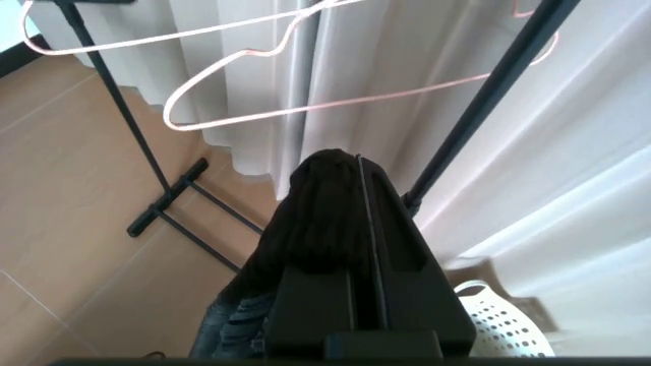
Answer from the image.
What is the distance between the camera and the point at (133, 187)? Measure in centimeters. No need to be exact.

It's roughly 131 cm from the lens.

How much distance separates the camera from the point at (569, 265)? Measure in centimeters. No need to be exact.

73 cm from the camera.

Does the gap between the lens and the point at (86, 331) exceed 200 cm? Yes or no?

No.

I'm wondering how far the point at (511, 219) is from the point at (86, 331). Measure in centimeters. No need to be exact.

Around 128 cm.

